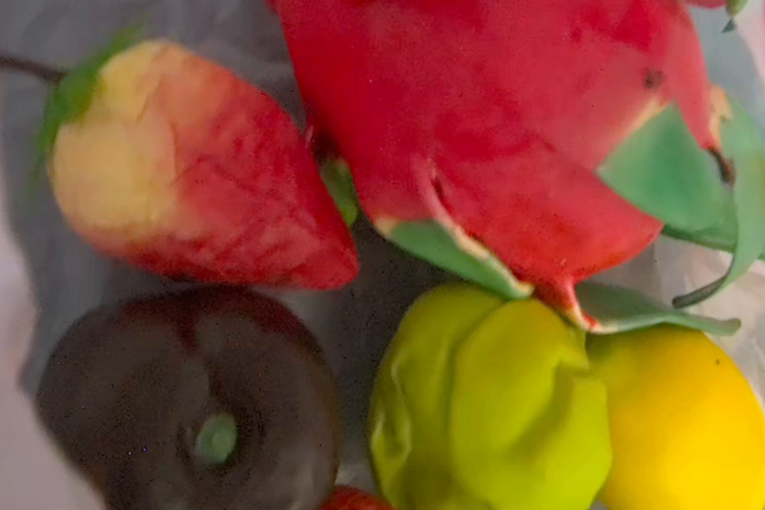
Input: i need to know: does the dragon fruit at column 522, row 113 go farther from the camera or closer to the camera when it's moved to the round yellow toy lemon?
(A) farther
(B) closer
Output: A
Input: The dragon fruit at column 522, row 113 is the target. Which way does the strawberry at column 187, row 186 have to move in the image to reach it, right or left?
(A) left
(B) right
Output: B
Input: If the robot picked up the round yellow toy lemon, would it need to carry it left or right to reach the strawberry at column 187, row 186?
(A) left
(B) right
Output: A
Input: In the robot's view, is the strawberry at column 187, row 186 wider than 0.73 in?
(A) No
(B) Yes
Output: B
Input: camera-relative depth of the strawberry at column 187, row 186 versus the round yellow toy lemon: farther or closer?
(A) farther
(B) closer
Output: B
